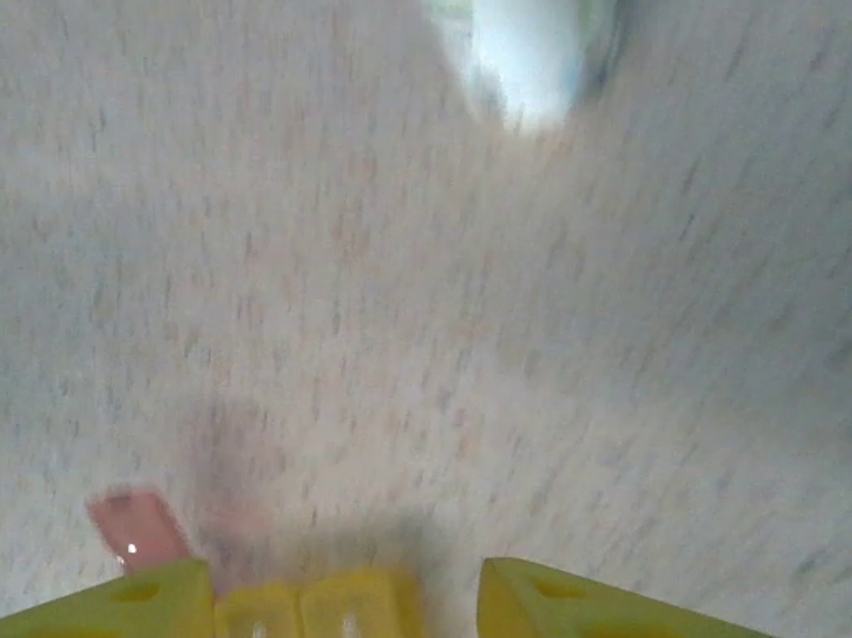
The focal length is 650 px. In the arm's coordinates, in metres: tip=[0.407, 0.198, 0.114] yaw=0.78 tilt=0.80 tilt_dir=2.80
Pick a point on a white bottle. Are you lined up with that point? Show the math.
White bottle: pixel (527, 20)
Going straight down, the gripper lands at: (489, 550)
Offset right in the picture ~ 0.028 m
Offset up in the picture ~ 0.130 m
Picture right, in the arm's axes = (cos(yaw), sin(yaw)) = (cos(0.78), sin(0.78)) = (0.711, 0.703)
Picture up, in the arm's axes = (-sin(yaw), cos(yaw)) = (-0.703, 0.711)
Move = offset right * picture right + offset up * picture up = 0.028 * (0.711, 0.703) + 0.130 * (-0.703, 0.711) = (-0.071, 0.112) m
New position = tip + move = (0.407, 0.198) + (-0.071, 0.112) = (0.336, 0.310) m
Length of the move = sqrt((-0.071)**2 + 0.112**2) = 0.133 m
Lined up (within 0.02 m)? 0.133 >= 0.02, so no
